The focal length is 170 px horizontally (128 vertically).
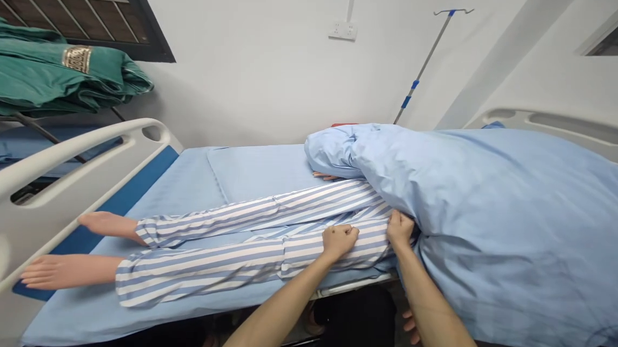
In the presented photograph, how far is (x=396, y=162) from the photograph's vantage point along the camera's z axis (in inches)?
16.75

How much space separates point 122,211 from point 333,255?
2.402ft

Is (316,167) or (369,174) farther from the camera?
(316,167)

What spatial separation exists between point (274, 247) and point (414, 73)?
1553 mm

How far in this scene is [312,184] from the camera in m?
0.781

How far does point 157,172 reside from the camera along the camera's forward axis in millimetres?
783

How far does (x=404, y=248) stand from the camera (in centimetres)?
36.9

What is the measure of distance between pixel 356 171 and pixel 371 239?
1.048ft

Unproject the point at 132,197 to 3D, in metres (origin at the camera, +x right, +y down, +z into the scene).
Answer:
(-0.632, 0.112, 0.657)

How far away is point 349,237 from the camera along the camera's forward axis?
384 millimetres

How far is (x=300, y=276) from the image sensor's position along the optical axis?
0.323 m

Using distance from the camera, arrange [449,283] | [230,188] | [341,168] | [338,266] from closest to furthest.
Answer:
[449,283], [338,266], [341,168], [230,188]

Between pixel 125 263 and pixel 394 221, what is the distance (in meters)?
0.643

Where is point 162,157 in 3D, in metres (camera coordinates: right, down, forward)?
(-0.662, -0.094, 0.815)

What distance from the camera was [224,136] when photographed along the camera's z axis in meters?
1.412

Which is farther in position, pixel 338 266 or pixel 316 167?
pixel 316 167

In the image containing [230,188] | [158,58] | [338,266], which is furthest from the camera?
[158,58]

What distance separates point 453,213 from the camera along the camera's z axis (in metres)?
0.304

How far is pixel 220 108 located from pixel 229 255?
1.276m

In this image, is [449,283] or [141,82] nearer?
[449,283]

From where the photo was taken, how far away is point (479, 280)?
0.902 feet

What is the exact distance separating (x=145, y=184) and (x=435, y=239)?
3.244 feet

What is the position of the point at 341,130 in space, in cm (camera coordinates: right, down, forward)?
(14.0, -24.2, 70.0)
